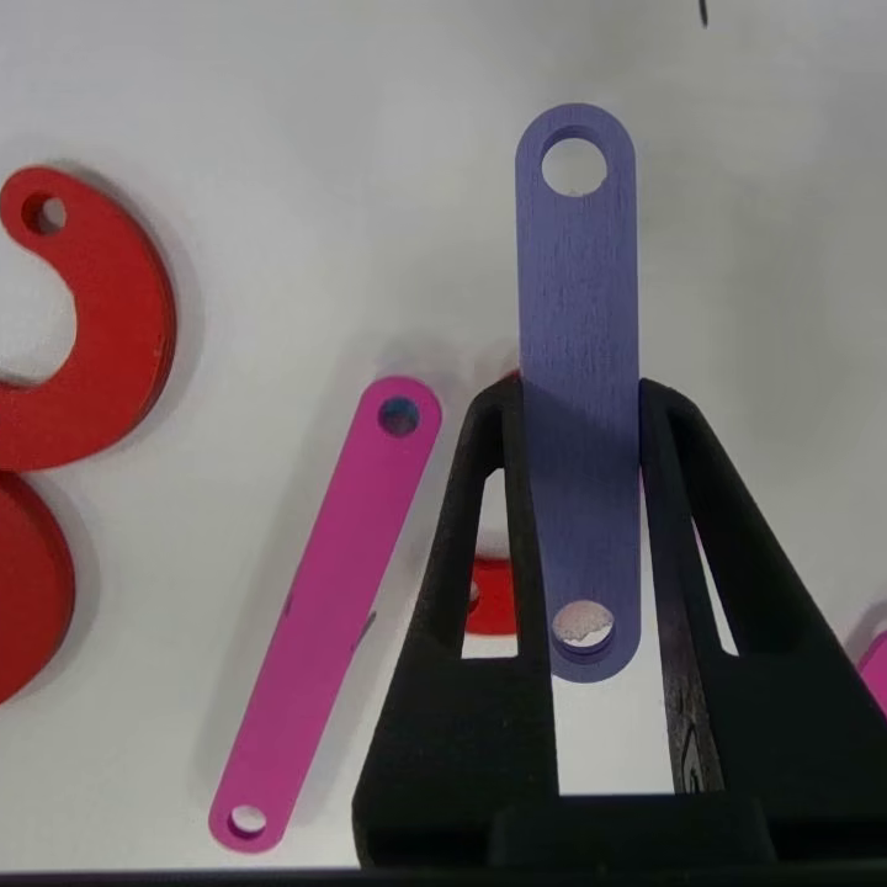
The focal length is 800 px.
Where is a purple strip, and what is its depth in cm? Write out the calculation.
Location: (578, 322)
Edges: (523, 394), (639, 391)
Span in pixels = √((639 − 523)² + (394 − 391)²) = 116 px
True span ≈ 1.9 cm
Depth = focal length × true span ÷ span in pixels = 800 × 1.9 ÷ 116 = 13.1 cm
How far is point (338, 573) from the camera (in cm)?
19.3
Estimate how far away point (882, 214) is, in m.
0.196
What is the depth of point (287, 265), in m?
0.190
